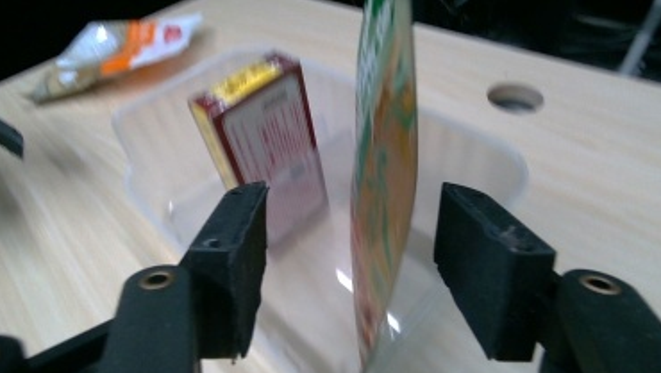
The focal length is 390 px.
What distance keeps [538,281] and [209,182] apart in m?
0.297

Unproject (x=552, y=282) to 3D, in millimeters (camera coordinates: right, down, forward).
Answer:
(40, 18, 72)

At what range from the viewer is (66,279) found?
27.8 cm

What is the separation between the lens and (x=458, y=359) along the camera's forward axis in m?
0.216

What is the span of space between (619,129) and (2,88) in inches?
27.93

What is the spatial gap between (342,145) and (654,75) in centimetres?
175.3

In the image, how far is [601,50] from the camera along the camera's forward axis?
1613 mm

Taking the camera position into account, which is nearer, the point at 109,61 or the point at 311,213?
the point at 311,213

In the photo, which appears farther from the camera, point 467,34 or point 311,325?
point 467,34

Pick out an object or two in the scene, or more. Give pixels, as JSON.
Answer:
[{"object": "flat green-and-orange foil snack pouch", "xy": [383, 174]}]

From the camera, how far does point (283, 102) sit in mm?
209

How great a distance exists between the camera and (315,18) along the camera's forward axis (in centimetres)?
54.3

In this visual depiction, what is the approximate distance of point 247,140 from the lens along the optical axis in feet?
0.671

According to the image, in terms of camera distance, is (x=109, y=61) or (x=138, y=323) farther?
(x=109, y=61)

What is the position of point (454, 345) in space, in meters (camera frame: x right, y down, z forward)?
(0.069, 0.089, 0.221)

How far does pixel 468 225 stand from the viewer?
0.085 m

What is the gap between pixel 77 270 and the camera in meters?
0.283

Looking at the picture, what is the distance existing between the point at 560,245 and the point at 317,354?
0.171 m
